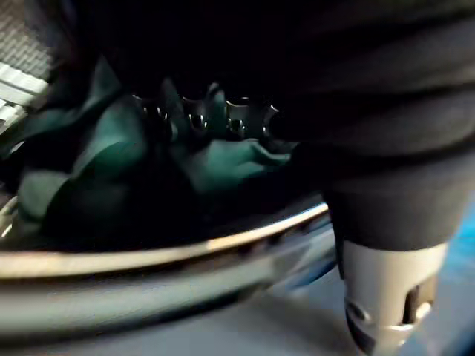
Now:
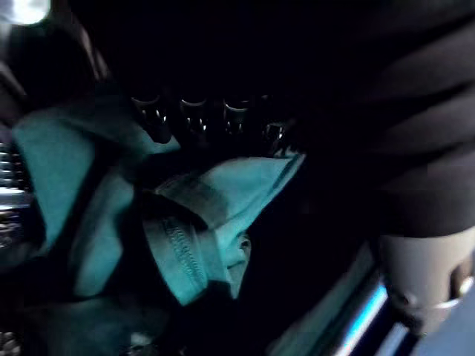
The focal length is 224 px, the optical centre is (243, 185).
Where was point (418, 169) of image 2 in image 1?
on the gripper
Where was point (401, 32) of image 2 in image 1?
on the gripper
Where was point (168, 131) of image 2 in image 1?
on the gripper
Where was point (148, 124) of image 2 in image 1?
on the gripper
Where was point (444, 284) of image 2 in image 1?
on the gripper
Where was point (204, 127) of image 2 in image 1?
on the gripper
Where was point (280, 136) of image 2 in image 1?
on the gripper
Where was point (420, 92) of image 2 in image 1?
on the gripper
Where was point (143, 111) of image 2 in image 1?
on the gripper
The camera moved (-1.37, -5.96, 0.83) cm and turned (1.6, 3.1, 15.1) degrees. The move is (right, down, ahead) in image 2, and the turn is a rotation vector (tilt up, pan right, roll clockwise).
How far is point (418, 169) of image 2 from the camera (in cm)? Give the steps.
In image 1: it moves with the camera, so can't triangulate
Estimated depth ~ 6.8 cm
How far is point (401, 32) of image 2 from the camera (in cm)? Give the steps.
In image 1: it moves with the camera, so can't triangulate
Estimated depth ~ 4.0 cm
